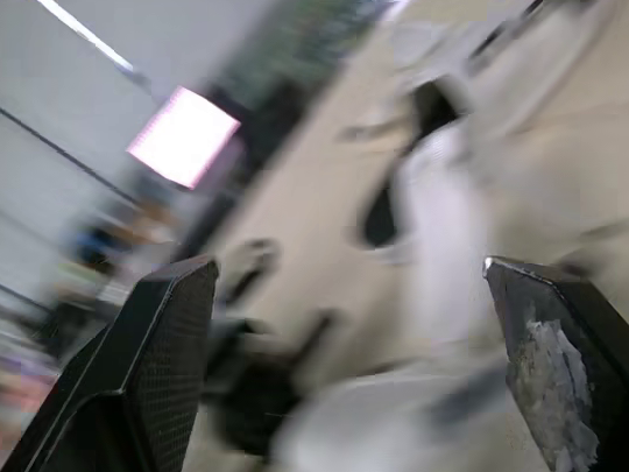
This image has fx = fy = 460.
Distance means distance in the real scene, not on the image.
### Give an estimate of the distance between the spot at column 539, row 423 and the spot at column 569, row 119. Roughly is fine.
276 mm

### Length of the straight line joining the spot at column 136, row 379 and the spot at column 171, row 297? Roughly is fine.
16 mm

### distance from camera to the spot at column 539, row 423? Roughly is fine.
78 mm

### In terms of distance to the camera, which is greater: the spot at column 246, row 375 or the spot at column 136, row 379?
the spot at column 246, row 375

### Find the distance between the spot at column 171, row 297 and the camera. Roughly is fine.
75 mm

### What's the camera depth reading for the spot at column 592, row 47? Roughly is fine.
313 mm

